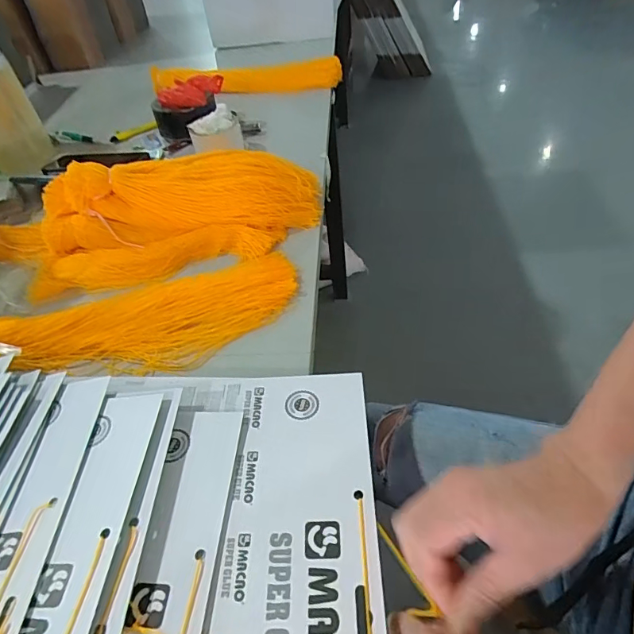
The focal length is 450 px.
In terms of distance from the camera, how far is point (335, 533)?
1.004ft

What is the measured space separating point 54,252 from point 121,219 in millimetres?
103

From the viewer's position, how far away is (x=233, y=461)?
0.344m

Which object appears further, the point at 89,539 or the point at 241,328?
the point at 241,328

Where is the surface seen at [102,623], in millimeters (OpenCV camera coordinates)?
(-127, 181, 265)

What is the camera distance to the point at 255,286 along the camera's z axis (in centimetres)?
51.0

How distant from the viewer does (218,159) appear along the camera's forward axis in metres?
0.597

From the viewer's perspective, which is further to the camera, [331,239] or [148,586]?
[331,239]

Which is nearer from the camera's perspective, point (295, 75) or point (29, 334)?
point (29, 334)

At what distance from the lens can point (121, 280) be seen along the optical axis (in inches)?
21.84

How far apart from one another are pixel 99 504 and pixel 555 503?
11.52 inches

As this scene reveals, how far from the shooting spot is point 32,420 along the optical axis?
1.211 feet

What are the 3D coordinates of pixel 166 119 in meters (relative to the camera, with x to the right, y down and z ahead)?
(-0.264, -0.346, 0.787)

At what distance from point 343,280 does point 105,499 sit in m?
1.237

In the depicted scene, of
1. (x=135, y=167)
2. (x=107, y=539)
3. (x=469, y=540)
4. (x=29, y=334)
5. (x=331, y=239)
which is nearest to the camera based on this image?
(x=469, y=540)

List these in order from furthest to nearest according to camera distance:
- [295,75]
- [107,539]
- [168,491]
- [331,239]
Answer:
[331,239] → [295,75] → [168,491] → [107,539]

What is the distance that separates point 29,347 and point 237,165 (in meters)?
0.323

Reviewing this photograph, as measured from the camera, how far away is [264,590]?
0.933 ft

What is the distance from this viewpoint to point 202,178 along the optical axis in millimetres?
579

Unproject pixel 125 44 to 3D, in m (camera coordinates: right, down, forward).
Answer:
(-0.566, -0.804, 1.325)

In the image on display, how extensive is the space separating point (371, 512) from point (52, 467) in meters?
0.238

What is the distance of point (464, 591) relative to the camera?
264mm

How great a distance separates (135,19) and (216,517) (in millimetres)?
1527
